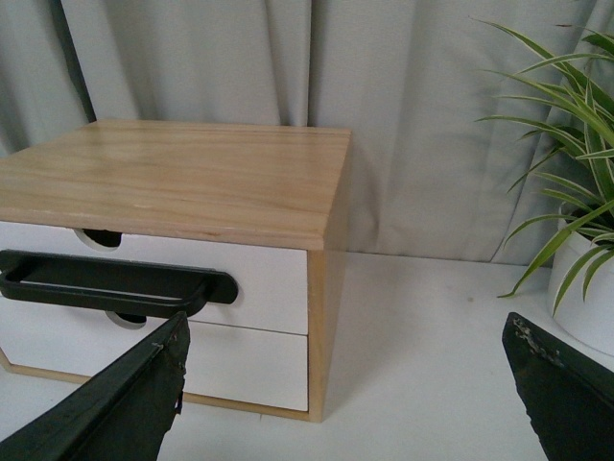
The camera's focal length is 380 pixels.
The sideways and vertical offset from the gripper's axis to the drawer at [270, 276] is 4cm to the left and 9cm down.
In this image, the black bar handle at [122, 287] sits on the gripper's left.
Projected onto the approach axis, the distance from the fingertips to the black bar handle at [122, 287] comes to 15cm.
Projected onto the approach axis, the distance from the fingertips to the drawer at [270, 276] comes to 15cm.
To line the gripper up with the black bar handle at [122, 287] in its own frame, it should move 15cm to the left and 10cm down.
